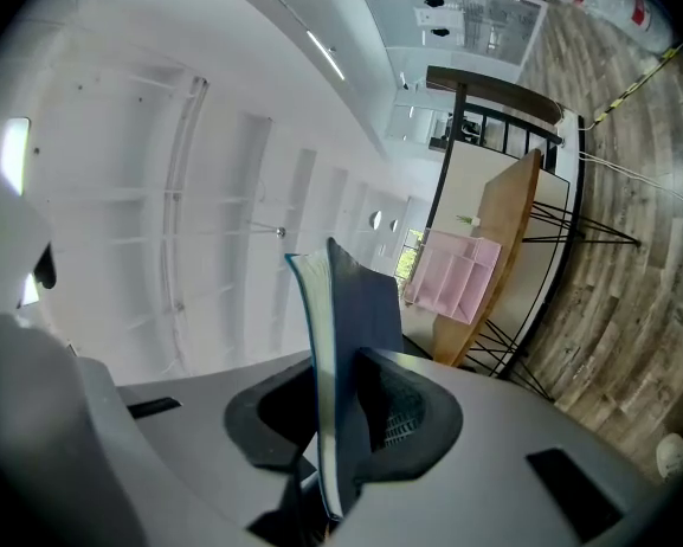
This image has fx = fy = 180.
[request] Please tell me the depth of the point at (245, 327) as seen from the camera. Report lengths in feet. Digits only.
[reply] 11.3
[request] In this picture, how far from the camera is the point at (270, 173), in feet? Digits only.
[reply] 8.4
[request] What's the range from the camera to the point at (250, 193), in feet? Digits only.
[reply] 8.1
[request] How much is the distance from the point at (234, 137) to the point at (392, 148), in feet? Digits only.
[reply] 9.7
